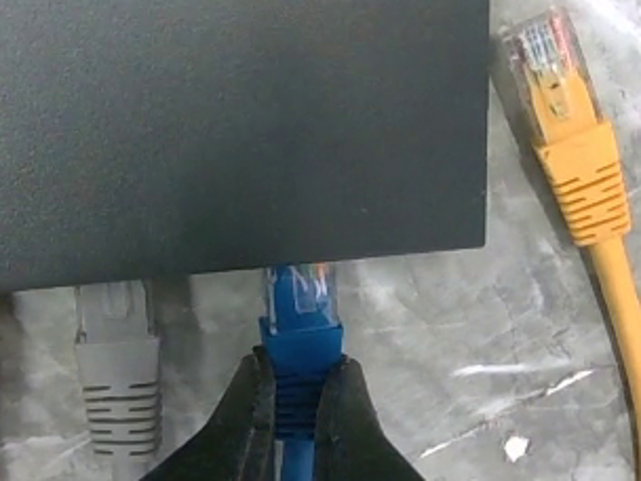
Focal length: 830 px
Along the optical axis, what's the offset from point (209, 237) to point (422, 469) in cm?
4.6 cm
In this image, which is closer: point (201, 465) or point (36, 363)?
point (201, 465)
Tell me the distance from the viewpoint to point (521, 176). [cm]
15.6 cm
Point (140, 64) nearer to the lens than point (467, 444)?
yes
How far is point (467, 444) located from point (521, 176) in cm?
5.5 cm
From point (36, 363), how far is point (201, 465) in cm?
6.4 cm
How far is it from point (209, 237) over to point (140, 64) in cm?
2.6 cm
